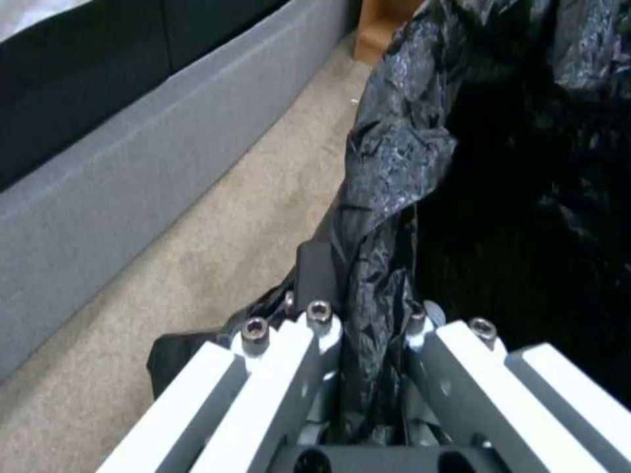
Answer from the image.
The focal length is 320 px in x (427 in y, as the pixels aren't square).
Tell me the distance between the camera and the spot at pixel (x=220, y=282).
54.6 cm
Tell me the distance between the camera and the spot at pixel (x=365, y=56).
104.1 cm
Tell me the distance between the camera and the spot at pixel (x=422, y=176).
11.3 cm
